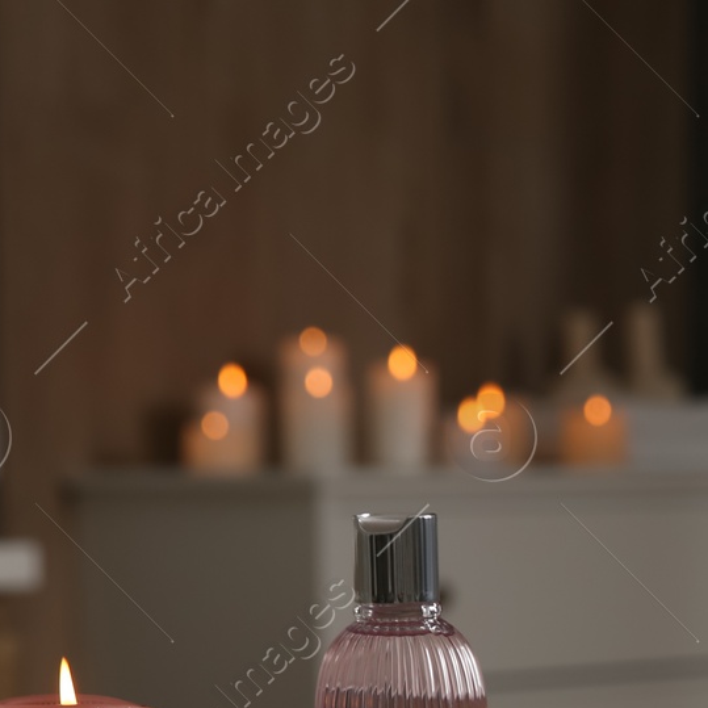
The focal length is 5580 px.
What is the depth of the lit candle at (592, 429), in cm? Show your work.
Edge pixels: (595, 392), (595, 464)
Real size: about 6.8 cm
Apparent size = 464 - 392 = 72 px
Distance = focal length * real size / apparent size = 5580 * 6.8 / 72 = 527.0 cm
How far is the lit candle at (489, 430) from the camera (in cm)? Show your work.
Edge pixels: (489, 382), (489, 478)
Real size: about 8.9 cm
Apparent size = 478 - 382 = 96 px
Distance = focal length * real size / apparent size = 5580 * 8.9 / 96 = 517.3 cm
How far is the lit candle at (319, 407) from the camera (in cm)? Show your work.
Edge pixels: (315, 327), (314, 471)
Real size: about 13.0 cm
Apparent size = sqrt((315 - 314)^2 + (471 - 327)^2) = 144 px
Distance = focal length * real size / apparent size = 5580 * 13.0 / 144 = 503.8 cm
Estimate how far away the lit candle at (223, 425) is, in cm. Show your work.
Edge pixels: (229, 362), (229, 474)
Real size: about 10.0 cm
Apparent size = 474 - 362 = 112 px
Distance = focal length * real size / apparent size = 5580 * 10.0 / 112 = 498.2 cm
